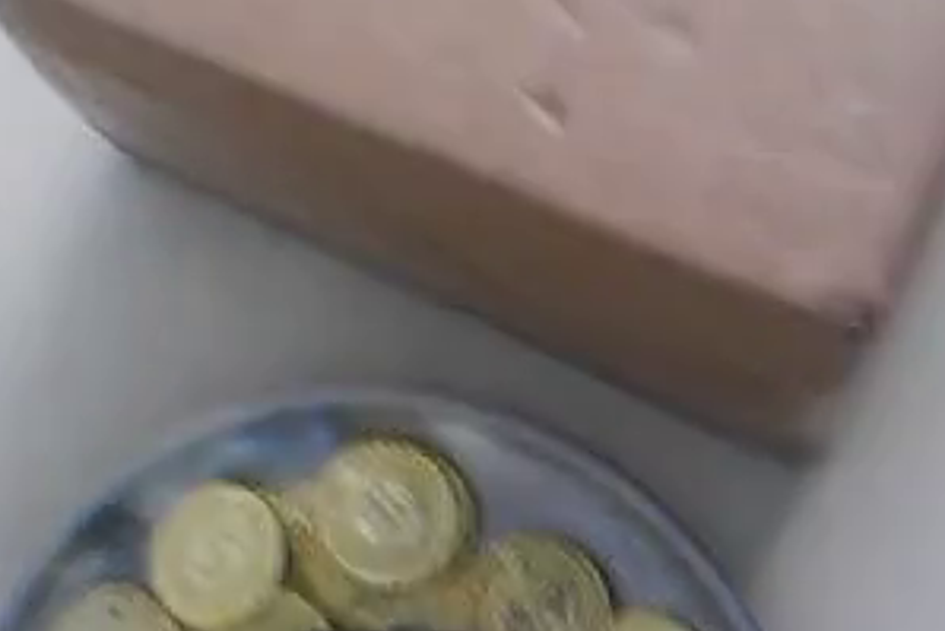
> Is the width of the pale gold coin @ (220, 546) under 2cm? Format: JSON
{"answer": false}
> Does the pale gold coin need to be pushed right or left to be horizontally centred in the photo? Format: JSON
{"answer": "right"}
